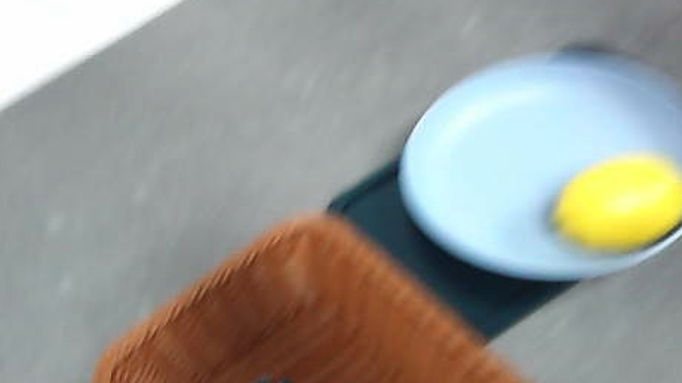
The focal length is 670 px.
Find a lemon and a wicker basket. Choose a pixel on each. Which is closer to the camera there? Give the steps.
Lemon: pixel (624, 202), depth ≈ 41.4 cm
Wicker basket: pixel (309, 306), depth ≈ 48.0 cm
Comparison: 41.4 < 48.0
Answer: lemon
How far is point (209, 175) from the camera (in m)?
0.588
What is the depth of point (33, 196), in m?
0.629
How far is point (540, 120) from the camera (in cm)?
52.6
